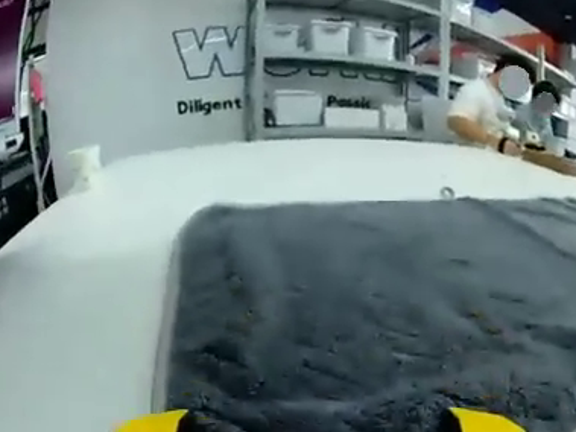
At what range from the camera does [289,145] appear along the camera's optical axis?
3.159 ft

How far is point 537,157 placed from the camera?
1.11 m

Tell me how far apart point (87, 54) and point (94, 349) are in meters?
2.82

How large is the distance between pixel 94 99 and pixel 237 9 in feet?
4.48

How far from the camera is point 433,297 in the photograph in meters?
0.19

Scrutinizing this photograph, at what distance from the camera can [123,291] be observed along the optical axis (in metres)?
0.21

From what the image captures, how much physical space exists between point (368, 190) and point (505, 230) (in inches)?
7.86

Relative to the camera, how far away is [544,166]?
1062 mm

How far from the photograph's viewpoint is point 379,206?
36.9cm

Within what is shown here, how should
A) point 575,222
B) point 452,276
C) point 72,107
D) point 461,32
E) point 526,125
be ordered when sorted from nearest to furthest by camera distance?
point 452,276 < point 575,222 < point 526,125 < point 72,107 < point 461,32

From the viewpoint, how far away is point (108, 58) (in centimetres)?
212.1

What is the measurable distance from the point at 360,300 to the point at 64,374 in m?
0.18

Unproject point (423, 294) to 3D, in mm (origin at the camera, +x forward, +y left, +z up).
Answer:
(193, -88, -49)

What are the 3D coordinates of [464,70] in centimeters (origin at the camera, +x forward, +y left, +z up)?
(258.8, -164.2, 150.3)

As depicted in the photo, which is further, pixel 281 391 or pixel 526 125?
pixel 526 125

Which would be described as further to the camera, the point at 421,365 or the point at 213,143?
the point at 213,143

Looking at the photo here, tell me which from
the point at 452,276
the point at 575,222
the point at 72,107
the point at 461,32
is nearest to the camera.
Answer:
the point at 452,276

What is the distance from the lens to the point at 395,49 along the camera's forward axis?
110.76 inches

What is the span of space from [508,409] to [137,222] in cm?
38.4

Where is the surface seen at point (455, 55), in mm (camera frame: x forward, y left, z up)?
(2687, -1617, 1723)

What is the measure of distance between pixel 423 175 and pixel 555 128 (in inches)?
179.57

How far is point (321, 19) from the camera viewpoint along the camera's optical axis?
2513 mm

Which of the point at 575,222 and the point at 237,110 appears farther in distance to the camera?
the point at 237,110
